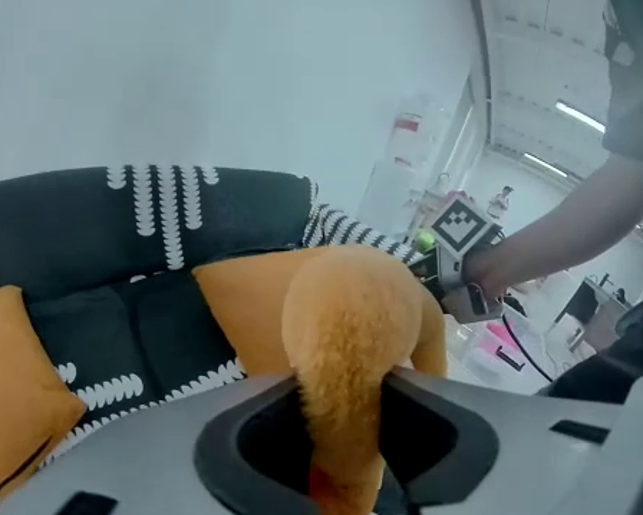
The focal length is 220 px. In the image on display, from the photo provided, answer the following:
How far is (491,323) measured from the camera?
3.037 ft

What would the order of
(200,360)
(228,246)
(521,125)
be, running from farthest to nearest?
1. (521,125)
2. (228,246)
3. (200,360)

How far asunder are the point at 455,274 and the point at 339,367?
0.22 metres

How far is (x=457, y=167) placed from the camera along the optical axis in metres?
3.43

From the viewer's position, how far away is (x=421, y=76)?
1140 millimetres

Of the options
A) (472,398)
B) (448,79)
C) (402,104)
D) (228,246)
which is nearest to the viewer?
(472,398)

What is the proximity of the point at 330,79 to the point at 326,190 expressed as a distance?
0.52 m

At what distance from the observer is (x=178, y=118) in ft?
1.60

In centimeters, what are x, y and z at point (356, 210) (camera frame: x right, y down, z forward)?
(23.2, -31.8, 140.8)

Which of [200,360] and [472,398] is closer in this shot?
[472,398]

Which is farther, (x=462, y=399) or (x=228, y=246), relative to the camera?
(x=228, y=246)

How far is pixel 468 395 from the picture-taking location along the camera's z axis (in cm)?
6.2

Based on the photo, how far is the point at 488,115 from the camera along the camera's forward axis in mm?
3184

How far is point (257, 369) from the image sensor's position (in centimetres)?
32.5

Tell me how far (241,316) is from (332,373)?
33.6 centimetres

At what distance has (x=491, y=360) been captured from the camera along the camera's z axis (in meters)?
0.91

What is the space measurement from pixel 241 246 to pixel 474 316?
69.4cm

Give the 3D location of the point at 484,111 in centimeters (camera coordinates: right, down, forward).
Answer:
(298.2, -280.0, 294.1)

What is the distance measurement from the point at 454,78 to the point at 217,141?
222.2 centimetres

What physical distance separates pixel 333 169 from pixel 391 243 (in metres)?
0.52

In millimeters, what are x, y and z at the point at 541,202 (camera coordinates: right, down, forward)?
(5046, -1311, 3474)

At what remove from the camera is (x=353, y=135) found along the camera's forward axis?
1.03 meters

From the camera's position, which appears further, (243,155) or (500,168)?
(500,168)
